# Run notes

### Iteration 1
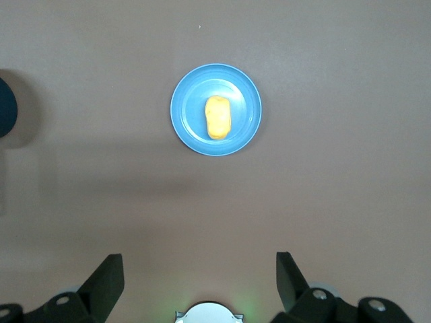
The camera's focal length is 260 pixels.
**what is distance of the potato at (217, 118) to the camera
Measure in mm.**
537 mm

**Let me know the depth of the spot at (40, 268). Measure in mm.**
678 mm


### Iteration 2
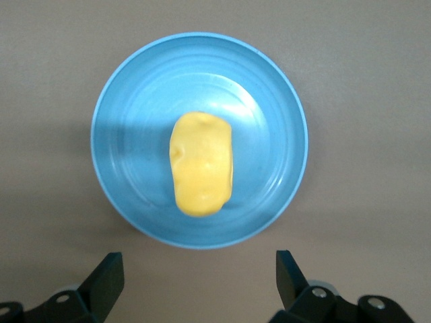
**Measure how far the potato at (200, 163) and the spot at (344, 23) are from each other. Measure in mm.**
182 mm

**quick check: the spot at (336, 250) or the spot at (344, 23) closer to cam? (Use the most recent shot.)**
the spot at (344, 23)

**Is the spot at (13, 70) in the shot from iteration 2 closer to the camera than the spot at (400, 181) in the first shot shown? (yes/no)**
yes

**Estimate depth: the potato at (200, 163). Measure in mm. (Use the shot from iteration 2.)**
209 mm

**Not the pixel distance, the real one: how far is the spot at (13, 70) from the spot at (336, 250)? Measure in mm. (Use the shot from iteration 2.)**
373 mm

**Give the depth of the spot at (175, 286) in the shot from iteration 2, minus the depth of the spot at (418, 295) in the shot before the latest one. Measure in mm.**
-393 mm

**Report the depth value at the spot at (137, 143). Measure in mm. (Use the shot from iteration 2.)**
255 mm

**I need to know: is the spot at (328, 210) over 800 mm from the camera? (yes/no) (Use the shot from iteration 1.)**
no

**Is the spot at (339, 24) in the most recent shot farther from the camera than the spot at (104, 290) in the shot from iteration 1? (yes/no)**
yes

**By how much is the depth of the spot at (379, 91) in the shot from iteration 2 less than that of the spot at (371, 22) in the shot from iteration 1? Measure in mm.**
296 mm

